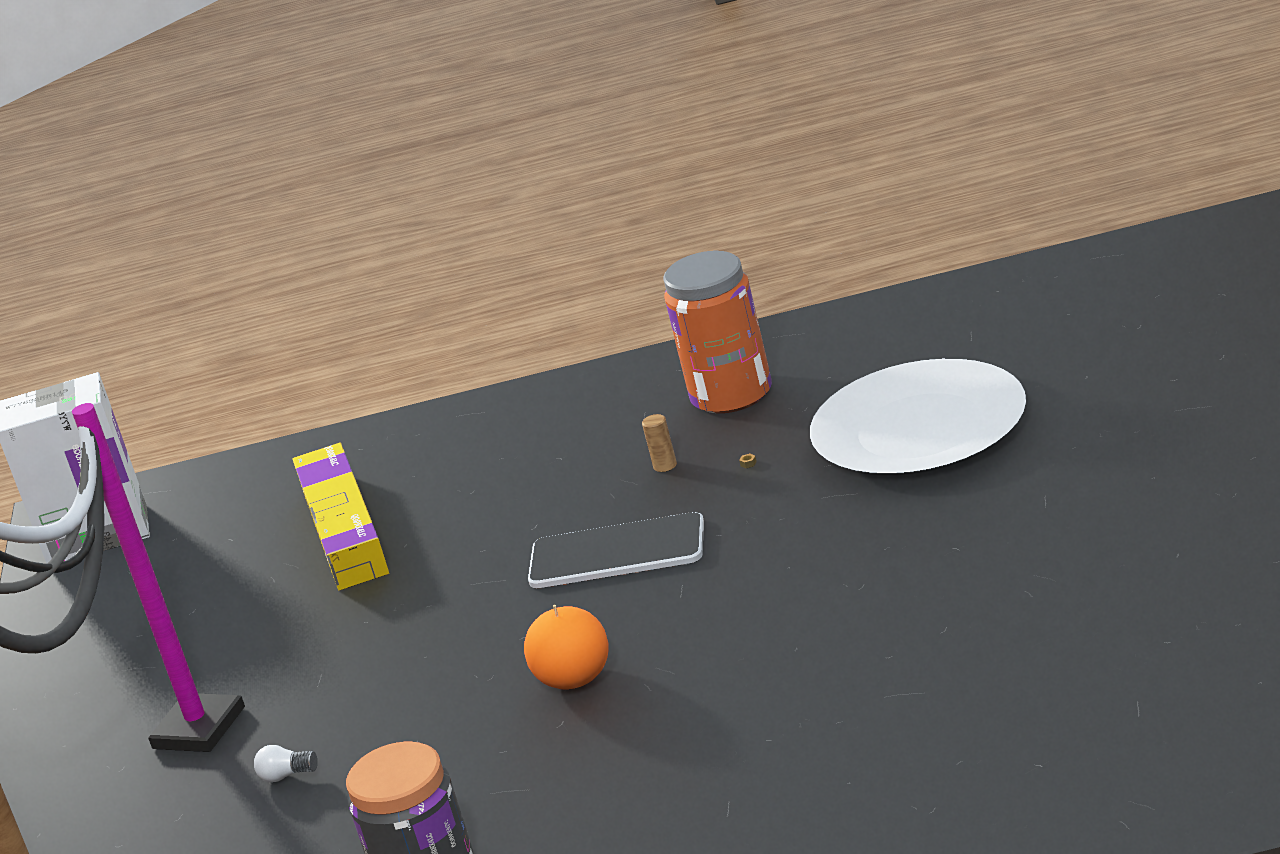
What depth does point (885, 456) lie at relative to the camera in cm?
256.7

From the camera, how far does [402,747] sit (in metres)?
2.18

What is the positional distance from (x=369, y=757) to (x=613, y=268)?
244.0 cm

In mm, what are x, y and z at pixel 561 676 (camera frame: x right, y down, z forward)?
(-63, 199, 2339)

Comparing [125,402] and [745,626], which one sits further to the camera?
[125,402]

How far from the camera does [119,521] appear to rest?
2.33 metres

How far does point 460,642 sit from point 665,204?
2323 mm

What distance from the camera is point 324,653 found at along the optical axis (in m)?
2.50

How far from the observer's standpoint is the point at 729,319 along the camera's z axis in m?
2.66

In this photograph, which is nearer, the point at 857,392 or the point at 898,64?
the point at 857,392

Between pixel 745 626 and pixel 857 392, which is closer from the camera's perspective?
pixel 745 626

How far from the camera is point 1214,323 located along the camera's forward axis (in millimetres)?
2648

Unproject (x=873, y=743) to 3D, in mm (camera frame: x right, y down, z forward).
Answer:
(177, 239, 2215)

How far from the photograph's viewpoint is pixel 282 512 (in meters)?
2.73

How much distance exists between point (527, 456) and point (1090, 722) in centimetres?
72.5

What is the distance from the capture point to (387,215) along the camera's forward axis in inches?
194.04

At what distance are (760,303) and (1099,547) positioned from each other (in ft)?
6.55
